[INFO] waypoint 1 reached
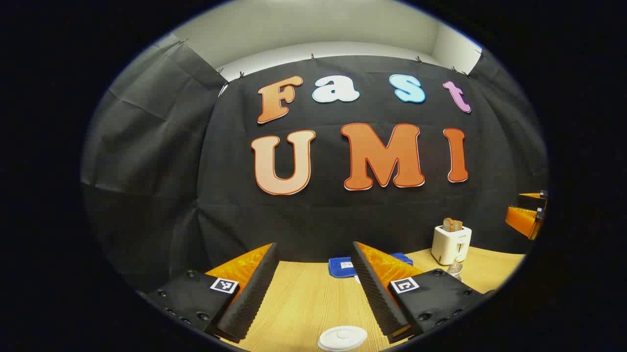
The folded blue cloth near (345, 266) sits five hundred forty-four millimetres from the camera.
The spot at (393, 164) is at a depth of five hundred seventy-six millimetres.
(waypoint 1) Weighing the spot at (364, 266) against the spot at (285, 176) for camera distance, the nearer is the spot at (364, 266).
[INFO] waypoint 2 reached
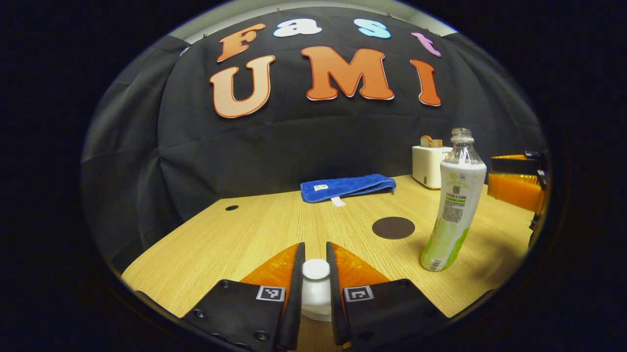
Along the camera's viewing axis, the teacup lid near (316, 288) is eighty-one millimetres out.
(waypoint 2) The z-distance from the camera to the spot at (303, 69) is four hundred eighty-two millimetres.
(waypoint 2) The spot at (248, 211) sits five hundred sixteen millimetres from the camera.
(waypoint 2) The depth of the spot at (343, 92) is five hundred twelve millimetres.
